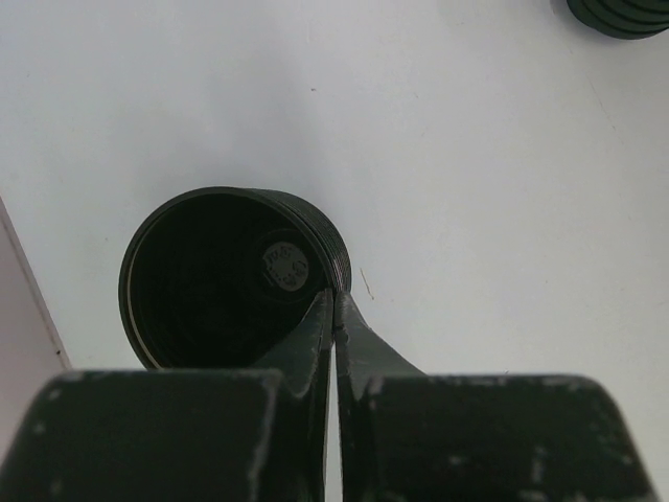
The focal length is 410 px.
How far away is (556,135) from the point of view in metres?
0.284

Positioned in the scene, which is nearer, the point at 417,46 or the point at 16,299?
the point at 417,46

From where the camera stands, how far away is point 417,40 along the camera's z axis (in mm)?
284

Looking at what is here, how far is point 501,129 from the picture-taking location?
0.286 meters

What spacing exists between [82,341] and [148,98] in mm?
195

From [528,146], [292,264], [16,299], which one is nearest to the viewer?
[292,264]

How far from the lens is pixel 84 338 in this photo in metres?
0.320

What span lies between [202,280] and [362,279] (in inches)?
5.04

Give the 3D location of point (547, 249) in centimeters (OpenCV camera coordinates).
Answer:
(15.1, -0.3, 29.3)

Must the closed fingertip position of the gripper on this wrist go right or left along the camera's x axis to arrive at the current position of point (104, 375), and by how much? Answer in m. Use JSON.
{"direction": "left", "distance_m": 0.018}

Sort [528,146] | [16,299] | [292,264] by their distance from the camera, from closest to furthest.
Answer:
[292,264], [528,146], [16,299]

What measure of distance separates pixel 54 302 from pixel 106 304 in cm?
4.2

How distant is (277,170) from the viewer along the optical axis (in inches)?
11.72

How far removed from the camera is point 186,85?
0.970 ft

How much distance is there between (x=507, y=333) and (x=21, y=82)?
408 mm

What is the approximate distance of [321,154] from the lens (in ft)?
0.968

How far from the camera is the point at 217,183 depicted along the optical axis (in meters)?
0.301

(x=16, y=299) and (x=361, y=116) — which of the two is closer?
(x=361, y=116)

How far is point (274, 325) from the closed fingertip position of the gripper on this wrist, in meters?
0.099

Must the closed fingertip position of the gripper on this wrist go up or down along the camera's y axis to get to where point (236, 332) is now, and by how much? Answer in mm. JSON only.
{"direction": "down", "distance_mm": 23}

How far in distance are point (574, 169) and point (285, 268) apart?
8.39 inches

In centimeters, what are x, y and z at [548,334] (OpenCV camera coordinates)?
(15.5, 5.9, 29.9)

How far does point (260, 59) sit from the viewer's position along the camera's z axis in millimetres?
291

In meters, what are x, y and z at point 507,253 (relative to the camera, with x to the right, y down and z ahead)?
(0.123, 0.000, 0.295)

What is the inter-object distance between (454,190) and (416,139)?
45 millimetres

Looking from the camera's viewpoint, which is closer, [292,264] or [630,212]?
[292,264]

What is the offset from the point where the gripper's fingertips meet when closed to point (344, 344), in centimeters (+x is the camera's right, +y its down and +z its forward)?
(0.3, 0.3, -5.4)
